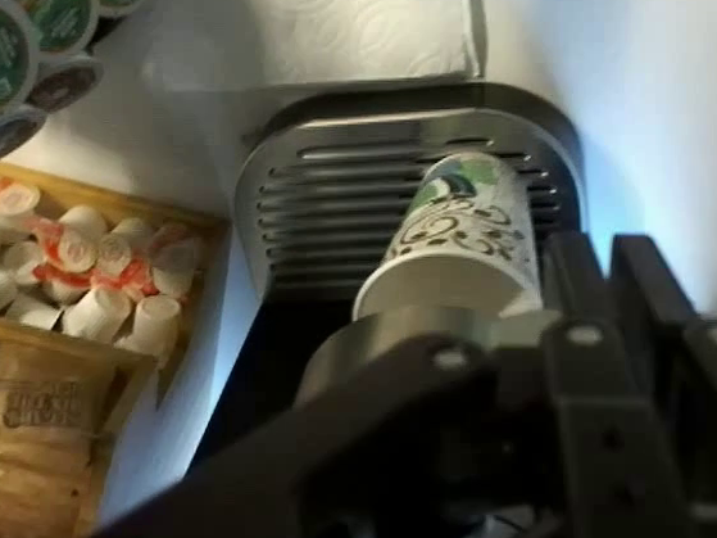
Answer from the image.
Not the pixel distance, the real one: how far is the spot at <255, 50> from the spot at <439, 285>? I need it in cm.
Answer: 21.1 centimetres
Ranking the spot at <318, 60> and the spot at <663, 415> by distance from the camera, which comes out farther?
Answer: the spot at <318, 60>
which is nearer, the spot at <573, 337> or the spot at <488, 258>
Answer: the spot at <573, 337>
